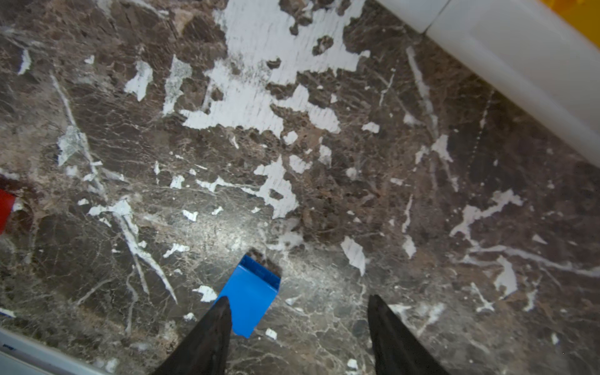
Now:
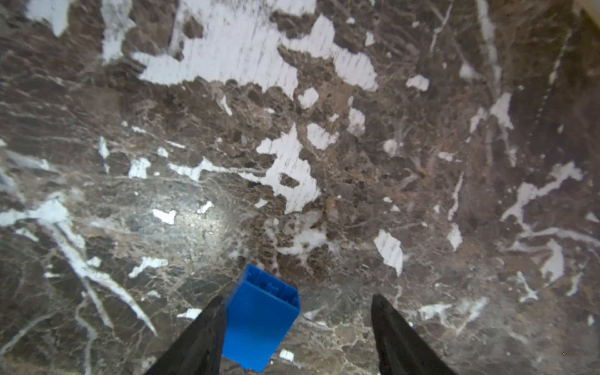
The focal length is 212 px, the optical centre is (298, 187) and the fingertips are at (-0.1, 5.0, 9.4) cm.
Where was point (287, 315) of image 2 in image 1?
[269, 295]
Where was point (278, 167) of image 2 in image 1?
[269, 184]
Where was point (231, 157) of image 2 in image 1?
[236, 177]
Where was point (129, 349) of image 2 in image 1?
[157, 312]
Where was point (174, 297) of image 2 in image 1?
[191, 275]
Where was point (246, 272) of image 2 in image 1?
[241, 259]
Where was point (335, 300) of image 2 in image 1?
[310, 290]
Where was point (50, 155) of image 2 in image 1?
[125, 172]
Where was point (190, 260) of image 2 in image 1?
[204, 248]
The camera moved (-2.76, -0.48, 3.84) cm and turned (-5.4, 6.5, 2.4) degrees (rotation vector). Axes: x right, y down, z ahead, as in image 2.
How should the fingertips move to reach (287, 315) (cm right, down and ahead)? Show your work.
Same point in image 1: (269, 295)
Lens distortion: small
With the camera's turn undone = (269, 295) rotated by (5.4, -6.5, -2.4) degrees = (250, 274)
Disparity in y = 274 − 315 = -41 px
Pixels from centre = 274 − 187 = 87 px
Depth = (focal length × move down − pixels from centre × move ahead) ÷ disparity = (212 × (-0.48) − 87 × 3.84) ÷ (-41) = (-101.76 − 334.08) ÷ (-41) = -435.84 ÷ (-41) = 10.6 cm
Right of the camera ≈ -0.6 cm
Down from the camera ≈ 6.0 cm
Offset = (right, down, depth) − fingertips = (-0.6, 6.0, 10.6) − (-0.1, 5.0, 9.4) = (-0.5, 1.0, 1.2) cm
Would closing now pinch that exact spot? maybe
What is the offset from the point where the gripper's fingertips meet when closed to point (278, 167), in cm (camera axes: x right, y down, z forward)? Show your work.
Same point in image 1: (269, 184)
Lens distortion: small
With the camera's turn undone = (269, 184) rotated by (5.4, -6.5, -2.4) degrees = (243, 165)
Disparity in x = 243 − 278 = -35 px
Pixels from centre = 243 − 298 = -55 px
Depth = (focal length × move right − pixels from centre × move ahead) ÷ disparity = (212 × (-2.76) − (-55) × 3.84) ÷ (-35) = (-585.12 − (-211.2)) ÷ (-35) = -373.92 ÷ (-35) = 10.7 cm
Right of the camera = (x − centre x) × depth ÷ focal length = (278 − 298) × 10.7 ÷ 212 = -1.0 cm
Down from the camera = (y − centre y) × depth ÷ focal length = (167 − 187) × 10.7 ÷ 212 = -1.0 cm
Offset = (right, down, depth) − fingertips = (-1.0, -1.0, 10.7) − (-0.1, 5.0, 9.4) = (-0.9, -6.0, 1.3) cm
Would closing now pinch that exact spot? no
